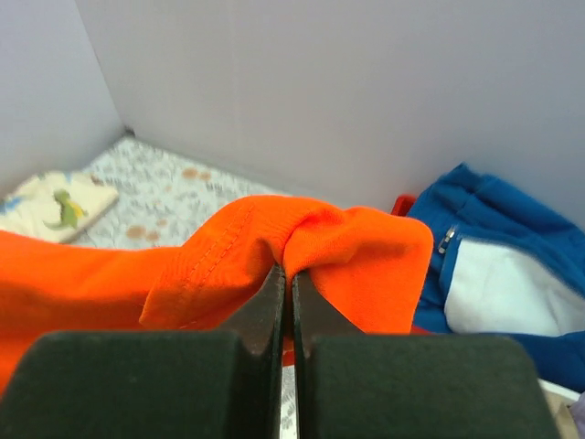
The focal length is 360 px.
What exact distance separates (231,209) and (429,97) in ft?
1.74

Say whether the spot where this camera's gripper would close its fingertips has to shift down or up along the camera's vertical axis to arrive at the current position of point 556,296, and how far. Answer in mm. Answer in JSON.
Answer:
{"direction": "down", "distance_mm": 89}

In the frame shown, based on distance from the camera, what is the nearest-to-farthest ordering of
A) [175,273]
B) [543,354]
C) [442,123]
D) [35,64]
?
[175,273] < [543,354] < [442,123] < [35,64]

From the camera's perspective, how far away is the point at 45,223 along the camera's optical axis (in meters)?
0.68

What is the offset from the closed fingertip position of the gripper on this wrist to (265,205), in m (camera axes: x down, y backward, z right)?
(-0.027, -0.002, -0.010)

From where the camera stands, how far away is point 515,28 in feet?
1.56

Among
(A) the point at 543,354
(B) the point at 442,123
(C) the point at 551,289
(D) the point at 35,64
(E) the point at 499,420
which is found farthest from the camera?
(D) the point at 35,64

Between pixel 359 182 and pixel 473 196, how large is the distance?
0.23 meters

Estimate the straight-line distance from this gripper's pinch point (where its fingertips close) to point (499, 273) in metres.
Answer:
0.53

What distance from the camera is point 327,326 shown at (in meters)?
0.08

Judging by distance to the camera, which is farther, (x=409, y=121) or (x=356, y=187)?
(x=356, y=187)

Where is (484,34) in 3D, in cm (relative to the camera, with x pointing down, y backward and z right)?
(-26.2, -49.2, 26.6)

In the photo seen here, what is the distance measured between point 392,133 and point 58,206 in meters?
0.67

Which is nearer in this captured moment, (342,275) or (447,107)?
(342,275)

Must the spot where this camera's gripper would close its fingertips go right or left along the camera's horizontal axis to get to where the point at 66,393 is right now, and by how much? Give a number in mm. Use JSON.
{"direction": "left", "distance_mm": 18}

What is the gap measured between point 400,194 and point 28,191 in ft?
2.51

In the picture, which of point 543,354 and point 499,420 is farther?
point 543,354

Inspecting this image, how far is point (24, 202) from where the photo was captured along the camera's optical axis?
70.0 cm

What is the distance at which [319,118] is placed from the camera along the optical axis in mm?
697

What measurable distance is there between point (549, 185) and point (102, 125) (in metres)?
1.00

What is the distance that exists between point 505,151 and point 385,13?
0.29 m

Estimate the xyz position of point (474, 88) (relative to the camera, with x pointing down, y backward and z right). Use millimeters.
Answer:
(-206, -543, 278)

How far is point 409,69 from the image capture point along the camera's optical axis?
1.859ft

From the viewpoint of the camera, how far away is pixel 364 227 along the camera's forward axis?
0.14 metres

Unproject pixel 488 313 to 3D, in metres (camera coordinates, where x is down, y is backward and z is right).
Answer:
(0.137, -0.543, 0.299)

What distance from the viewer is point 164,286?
13.9 centimetres

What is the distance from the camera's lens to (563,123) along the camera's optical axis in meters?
0.52
